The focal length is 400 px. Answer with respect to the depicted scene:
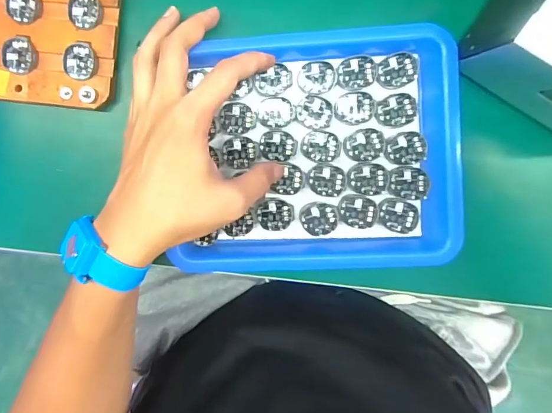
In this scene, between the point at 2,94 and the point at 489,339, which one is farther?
the point at 489,339

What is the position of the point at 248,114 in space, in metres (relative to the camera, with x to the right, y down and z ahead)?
(-0.022, -0.071, 0.301)

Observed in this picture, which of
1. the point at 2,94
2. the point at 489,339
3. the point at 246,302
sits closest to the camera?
the point at 2,94

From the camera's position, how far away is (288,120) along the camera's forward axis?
1.001 feet

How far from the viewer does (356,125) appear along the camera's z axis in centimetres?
31.0

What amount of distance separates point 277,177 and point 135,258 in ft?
0.390

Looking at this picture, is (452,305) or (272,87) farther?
(452,305)

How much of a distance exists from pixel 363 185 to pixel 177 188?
0.147 metres

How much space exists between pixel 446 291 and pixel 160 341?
0.277 metres

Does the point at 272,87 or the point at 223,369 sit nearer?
the point at 272,87

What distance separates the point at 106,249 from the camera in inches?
9.53

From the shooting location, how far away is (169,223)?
0.241m

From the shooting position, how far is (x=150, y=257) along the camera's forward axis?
0.245 m

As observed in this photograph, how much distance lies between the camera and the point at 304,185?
0.314 m

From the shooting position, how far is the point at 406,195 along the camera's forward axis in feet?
1.054

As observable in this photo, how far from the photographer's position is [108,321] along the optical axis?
0.263 m

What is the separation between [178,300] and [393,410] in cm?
23.4

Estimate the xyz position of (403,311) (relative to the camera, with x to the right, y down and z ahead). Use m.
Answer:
(0.125, 0.104, 0.453)

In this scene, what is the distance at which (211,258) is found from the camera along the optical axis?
1.031 ft

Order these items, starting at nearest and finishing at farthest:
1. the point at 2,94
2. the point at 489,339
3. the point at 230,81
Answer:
the point at 230,81, the point at 2,94, the point at 489,339

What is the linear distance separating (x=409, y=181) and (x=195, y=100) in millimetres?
174

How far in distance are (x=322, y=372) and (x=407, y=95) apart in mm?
212

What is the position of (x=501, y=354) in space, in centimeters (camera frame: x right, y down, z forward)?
(23.2, 15.1, 49.2)
